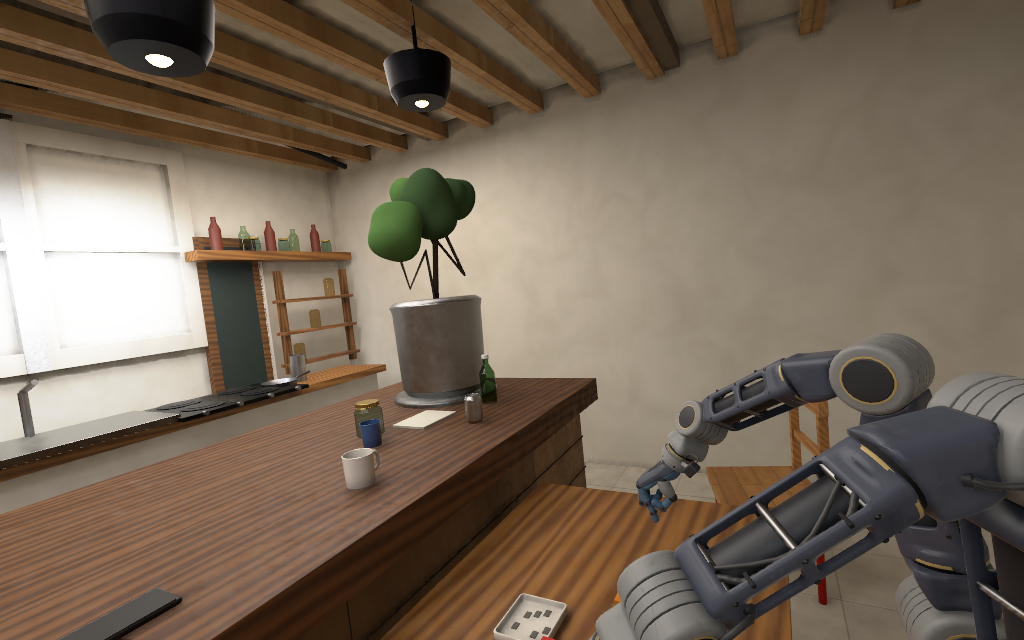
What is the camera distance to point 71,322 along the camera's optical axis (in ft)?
10.84

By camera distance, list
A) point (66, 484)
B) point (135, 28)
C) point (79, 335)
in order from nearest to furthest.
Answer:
point (135, 28) < point (66, 484) < point (79, 335)

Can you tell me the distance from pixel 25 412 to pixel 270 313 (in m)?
2.04

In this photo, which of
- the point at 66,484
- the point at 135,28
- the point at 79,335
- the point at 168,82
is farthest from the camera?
the point at 79,335

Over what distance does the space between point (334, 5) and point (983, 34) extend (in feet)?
11.93

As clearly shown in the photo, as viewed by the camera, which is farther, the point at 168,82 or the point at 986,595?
the point at 168,82

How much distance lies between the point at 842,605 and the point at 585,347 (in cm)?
234.5

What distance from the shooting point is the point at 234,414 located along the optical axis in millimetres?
3347

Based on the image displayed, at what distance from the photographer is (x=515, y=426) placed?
1.78m

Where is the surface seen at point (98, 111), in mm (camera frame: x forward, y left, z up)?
(3354, 2876, 1450)

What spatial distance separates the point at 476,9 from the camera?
2.75 m

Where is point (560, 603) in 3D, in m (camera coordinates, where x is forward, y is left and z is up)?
(1.096, -0.110, -0.645)

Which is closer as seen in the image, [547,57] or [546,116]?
[547,57]

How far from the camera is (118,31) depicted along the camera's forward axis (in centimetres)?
142.7

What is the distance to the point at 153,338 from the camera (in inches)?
144.85

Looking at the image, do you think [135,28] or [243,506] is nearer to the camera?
[243,506]

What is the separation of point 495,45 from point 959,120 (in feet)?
9.29

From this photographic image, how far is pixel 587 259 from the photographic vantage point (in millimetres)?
3994

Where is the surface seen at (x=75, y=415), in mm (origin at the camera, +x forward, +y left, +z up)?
(3294, 2982, -652)

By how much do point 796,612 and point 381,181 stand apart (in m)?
4.69

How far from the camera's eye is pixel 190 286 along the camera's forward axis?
12.904 feet

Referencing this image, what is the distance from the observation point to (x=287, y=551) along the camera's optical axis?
1.03 meters

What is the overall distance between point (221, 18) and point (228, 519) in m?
2.67
